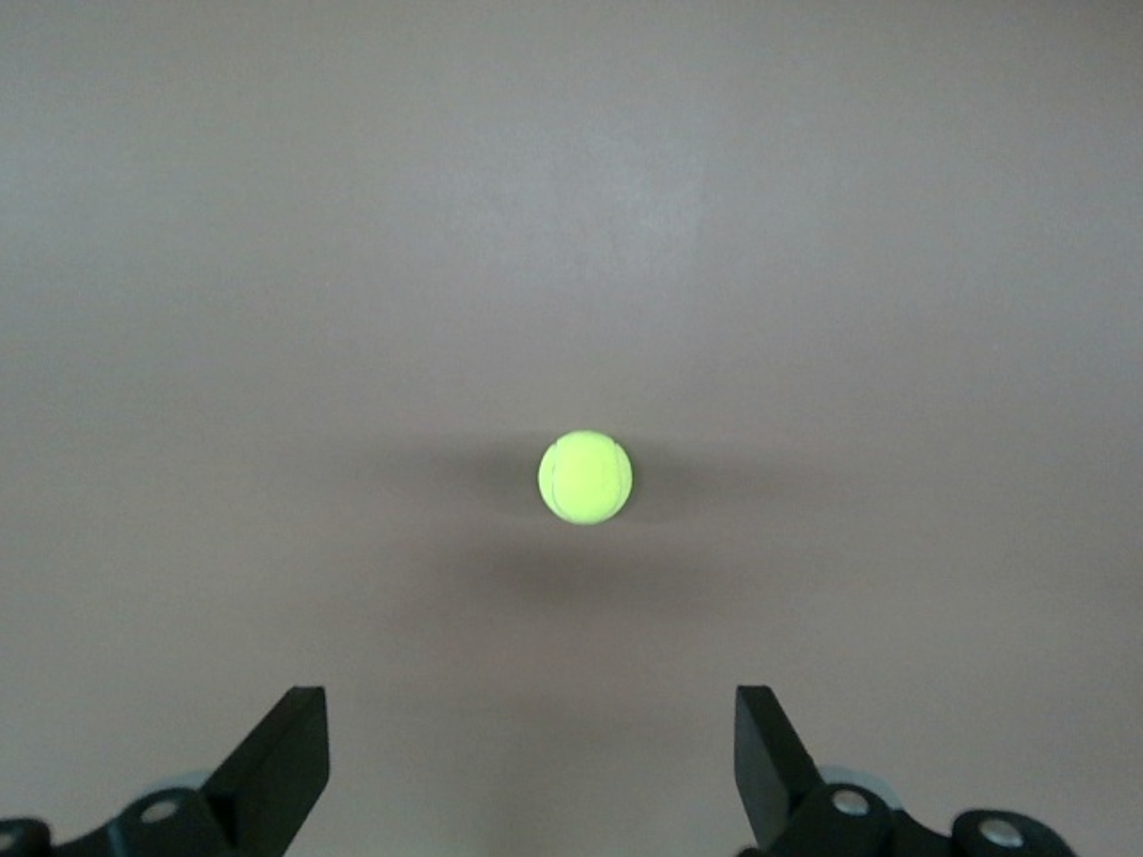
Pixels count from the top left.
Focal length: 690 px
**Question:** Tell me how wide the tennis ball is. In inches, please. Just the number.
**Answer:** 2.5

